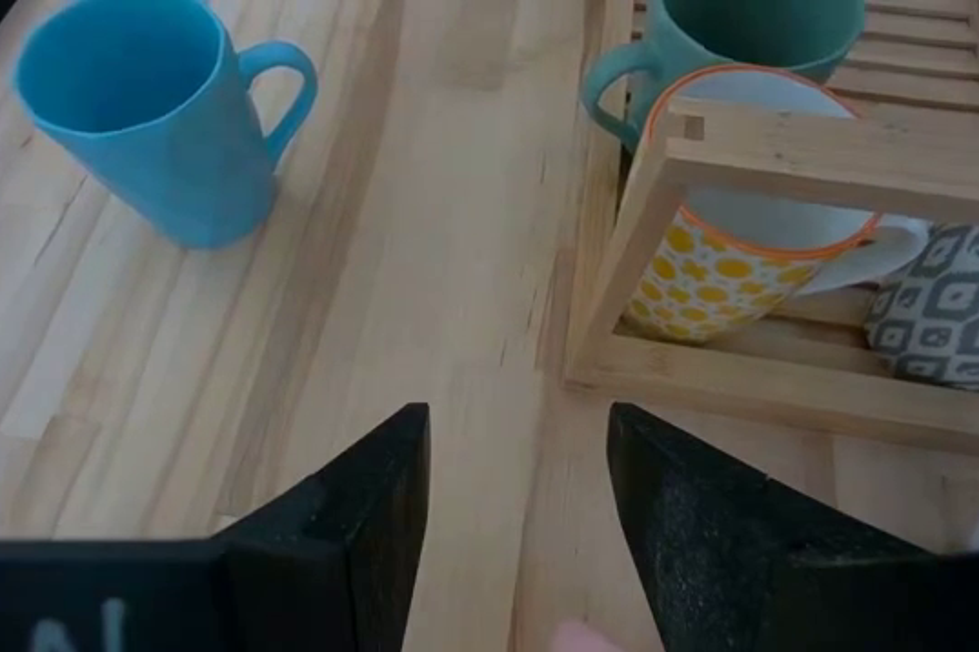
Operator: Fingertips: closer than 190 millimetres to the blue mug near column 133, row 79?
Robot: no
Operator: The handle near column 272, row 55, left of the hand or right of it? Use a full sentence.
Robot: To reach the handle near column 272, row 55, the hand has to go left.
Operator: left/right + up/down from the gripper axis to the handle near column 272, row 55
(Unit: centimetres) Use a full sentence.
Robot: In the gripper frame, pointing the fingers straight at the handle near column 272, row 55 calls for a shift of 10.2 centimetres to the left and 8.3 centimetres up.
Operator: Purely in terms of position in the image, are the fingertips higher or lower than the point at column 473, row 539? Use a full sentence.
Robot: In the image, the fingertips appear higher than the point at column 473, row 539.
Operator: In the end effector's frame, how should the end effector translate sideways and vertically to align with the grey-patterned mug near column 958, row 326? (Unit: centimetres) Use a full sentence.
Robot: To line the gripper up with the grey-patterned mug near column 958, row 326 in its own frame, it should move 18.1 centimetres to the right and 2.1 centimetres down.
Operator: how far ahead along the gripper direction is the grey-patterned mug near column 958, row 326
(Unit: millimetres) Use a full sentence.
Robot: To be level with the grey-patterned mug near column 958, row 326, the gripper must still advance 122 millimetres.
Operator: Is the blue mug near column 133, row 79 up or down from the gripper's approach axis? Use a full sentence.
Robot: In the gripper frame, the vertical direction toward the blue mug near column 133, row 79 is up.
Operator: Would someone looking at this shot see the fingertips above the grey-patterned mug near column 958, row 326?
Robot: No.
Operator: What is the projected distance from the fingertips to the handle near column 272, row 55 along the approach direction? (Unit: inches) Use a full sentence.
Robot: Only counting the approach direction, the handle near column 272, row 55 is forward of the fingertip plane by 7.6 inches.
